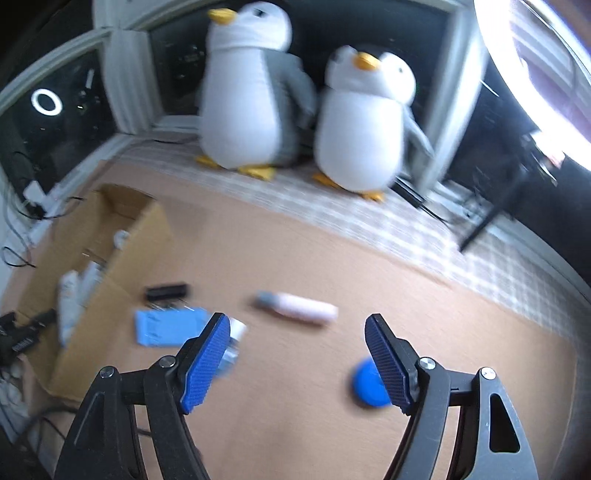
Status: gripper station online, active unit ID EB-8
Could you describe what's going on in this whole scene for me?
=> A two-fingered black gripper with blue pads reaches over a tan work surface with a few small items scattered on it, including a pale pinkish tube and a round blue object. An open box holding some items sits on the left, and two penguin toys stand at the back in front of dark windows. A bright ring light glows at the upper right.
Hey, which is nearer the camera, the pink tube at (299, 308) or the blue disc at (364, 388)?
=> the blue disc
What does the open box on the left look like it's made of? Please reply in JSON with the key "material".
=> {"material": "cardboard"}
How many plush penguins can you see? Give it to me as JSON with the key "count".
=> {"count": 2}
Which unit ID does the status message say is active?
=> The active unit ID is EB-8.
